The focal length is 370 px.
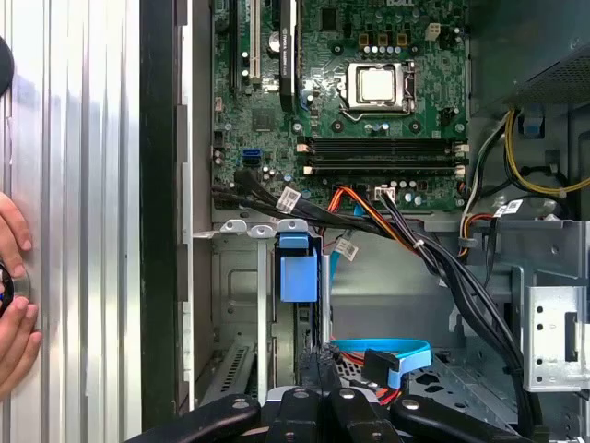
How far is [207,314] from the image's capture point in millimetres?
335

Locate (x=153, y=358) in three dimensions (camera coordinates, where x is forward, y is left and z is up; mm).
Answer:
(193, 76, -71)

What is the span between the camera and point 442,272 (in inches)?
11.39

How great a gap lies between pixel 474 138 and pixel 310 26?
7.68 inches

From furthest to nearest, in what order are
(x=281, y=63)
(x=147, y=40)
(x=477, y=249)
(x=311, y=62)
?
(x=311, y=62)
(x=477, y=249)
(x=281, y=63)
(x=147, y=40)

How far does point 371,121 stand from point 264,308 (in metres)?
0.221

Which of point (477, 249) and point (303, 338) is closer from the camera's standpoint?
point (303, 338)

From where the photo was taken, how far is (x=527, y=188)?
1.042 feet

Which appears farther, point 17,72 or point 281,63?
point 17,72

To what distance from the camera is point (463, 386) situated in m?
0.301

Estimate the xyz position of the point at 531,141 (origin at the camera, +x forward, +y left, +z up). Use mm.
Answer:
(360, -236, 84)

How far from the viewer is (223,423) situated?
98mm

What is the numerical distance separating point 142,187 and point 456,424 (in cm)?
17.4

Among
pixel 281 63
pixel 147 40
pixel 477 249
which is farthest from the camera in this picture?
pixel 477 249

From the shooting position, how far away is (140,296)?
0.194 metres

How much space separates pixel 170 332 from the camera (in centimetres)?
19.4

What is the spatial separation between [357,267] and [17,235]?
1.102 ft

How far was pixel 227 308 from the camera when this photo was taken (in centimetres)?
36.4

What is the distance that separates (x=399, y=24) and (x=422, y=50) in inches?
1.31

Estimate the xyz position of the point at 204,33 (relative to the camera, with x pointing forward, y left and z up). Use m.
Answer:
(0.321, 0.081, 0.170)

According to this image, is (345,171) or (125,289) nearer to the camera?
(345,171)

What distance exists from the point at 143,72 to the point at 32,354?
0.324 m

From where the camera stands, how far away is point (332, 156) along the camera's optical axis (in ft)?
1.132
